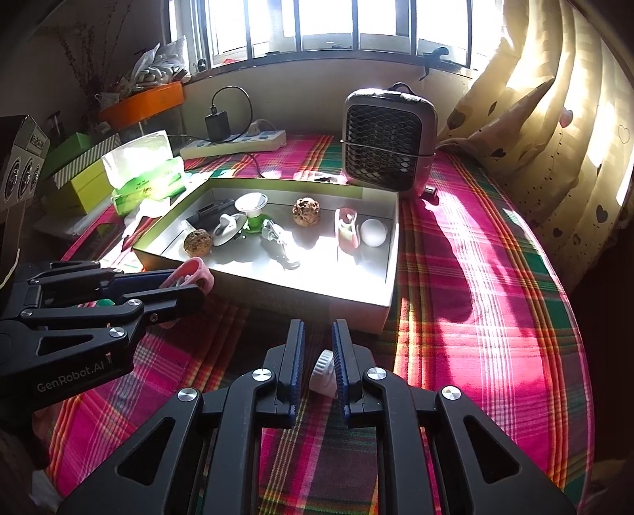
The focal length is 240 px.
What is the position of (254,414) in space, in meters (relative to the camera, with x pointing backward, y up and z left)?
(-0.062, -0.045, 0.018)

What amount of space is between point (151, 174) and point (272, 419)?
0.43 metres

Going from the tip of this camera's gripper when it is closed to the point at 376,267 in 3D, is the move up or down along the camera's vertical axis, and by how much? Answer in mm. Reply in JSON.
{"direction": "up", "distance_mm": 35}

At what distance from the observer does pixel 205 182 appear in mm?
283

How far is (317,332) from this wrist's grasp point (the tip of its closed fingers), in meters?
0.04

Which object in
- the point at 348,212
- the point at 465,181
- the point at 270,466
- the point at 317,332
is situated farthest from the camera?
the point at 465,181

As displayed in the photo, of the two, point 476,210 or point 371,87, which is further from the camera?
point 371,87

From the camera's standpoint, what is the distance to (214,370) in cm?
15.1

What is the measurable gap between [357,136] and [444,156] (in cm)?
29.3

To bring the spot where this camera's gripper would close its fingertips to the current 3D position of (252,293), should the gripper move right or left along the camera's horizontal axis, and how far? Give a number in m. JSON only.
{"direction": "left", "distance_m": 0.046}

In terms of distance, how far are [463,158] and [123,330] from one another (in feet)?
1.96

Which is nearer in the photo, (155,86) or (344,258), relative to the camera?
(344,258)

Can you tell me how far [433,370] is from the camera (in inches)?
5.58

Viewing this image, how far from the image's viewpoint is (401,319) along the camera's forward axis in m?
0.17

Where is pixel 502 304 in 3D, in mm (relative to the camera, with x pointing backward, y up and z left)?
(-171, -35, -169)

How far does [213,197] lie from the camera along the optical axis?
1.003 feet

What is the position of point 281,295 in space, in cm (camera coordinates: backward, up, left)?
(-16.1, -2.0, 2.2)

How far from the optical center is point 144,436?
0.141 ft

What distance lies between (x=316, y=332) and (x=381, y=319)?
1.89 inches

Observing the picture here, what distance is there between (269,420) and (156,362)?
142 mm

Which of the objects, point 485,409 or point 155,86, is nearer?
point 485,409

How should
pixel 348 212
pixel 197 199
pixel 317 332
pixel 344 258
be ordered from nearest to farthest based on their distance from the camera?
pixel 317 332 → pixel 344 258 → pixel 348 212 → pixel 197 199

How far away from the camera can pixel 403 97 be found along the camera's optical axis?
0.679 feet

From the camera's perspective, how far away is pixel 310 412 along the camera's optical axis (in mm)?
130

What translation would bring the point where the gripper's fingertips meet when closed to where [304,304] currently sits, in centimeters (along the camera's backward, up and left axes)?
(-3.2, 1.1, 0.8)

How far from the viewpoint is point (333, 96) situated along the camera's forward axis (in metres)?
0.49

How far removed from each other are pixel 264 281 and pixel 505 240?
0.28 metres
